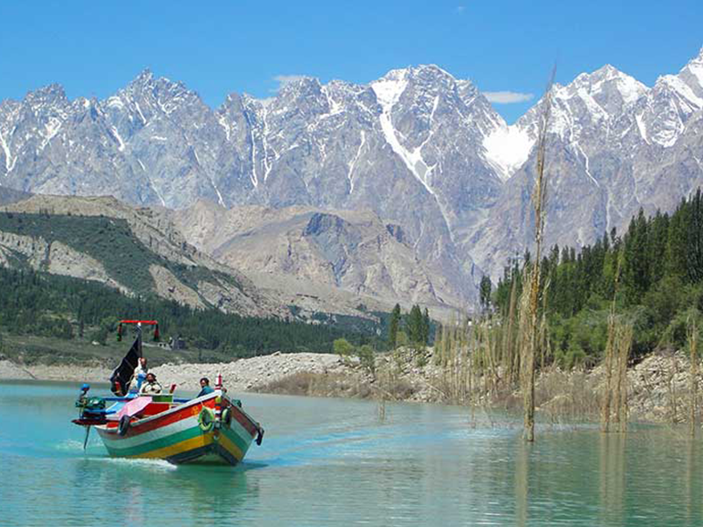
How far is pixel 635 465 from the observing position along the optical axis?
51.9 m

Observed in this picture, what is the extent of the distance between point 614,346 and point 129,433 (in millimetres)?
30764

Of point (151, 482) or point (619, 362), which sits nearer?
point (151, 482)

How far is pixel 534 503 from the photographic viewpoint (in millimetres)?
39520

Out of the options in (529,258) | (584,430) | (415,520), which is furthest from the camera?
(584,430)

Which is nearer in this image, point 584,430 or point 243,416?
point 243,416

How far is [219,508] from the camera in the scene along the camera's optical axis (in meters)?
37.0

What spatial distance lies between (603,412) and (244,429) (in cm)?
2624

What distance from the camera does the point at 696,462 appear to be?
52441 mm

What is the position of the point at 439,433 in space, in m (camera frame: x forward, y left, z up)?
(71.30, -5.21, -10.01)

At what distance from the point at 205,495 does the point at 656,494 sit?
617 inches

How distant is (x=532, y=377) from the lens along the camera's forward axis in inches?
1969

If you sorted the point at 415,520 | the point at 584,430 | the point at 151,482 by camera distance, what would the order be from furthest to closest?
the point at 584,430 → the point at 151,482 → the point at 415,520

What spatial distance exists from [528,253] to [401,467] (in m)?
22.5

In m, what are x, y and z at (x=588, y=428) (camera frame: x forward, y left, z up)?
(73.35, -14.36, -9.97)

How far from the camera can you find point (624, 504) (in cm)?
3976

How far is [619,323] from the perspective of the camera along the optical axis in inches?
2897

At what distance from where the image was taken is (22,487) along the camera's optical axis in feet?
134

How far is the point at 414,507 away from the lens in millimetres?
37996

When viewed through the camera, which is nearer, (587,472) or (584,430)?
(587,472)

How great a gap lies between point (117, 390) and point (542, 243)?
1988cm

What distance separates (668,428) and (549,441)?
1442 centimetres

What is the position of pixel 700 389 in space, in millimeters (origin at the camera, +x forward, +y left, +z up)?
(76146, -21959, -7941)
